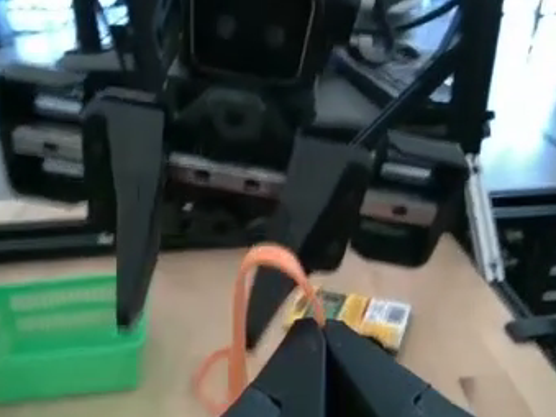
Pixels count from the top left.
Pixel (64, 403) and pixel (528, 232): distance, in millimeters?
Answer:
Roughly 586 millimeters.
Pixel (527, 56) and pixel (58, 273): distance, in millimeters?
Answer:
Roughly 4597 millimeters.
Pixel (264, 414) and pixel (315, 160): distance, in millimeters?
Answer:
Roughly 132 millimeters.
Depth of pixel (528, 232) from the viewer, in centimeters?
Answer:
That's 69.5 centimeters.
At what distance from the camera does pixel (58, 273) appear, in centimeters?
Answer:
Somewhere near 62.0 centimeters.
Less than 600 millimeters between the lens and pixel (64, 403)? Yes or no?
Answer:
Yes.
